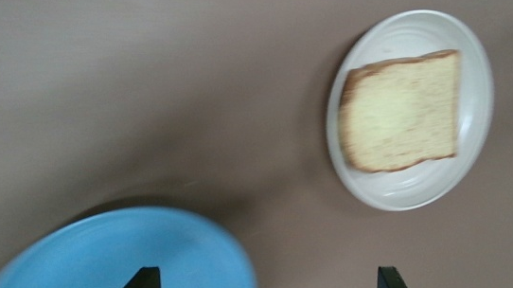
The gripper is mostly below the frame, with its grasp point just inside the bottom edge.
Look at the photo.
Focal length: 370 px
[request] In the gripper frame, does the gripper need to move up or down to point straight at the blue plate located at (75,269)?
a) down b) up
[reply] a
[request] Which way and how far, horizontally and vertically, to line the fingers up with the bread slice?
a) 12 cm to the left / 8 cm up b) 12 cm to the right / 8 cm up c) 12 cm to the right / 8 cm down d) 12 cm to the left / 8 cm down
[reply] b
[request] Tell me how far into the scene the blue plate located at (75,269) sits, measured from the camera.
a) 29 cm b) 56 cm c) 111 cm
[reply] a
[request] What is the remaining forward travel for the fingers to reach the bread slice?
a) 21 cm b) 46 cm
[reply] a
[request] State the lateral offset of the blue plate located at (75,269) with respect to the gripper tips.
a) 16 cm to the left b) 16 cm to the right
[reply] a
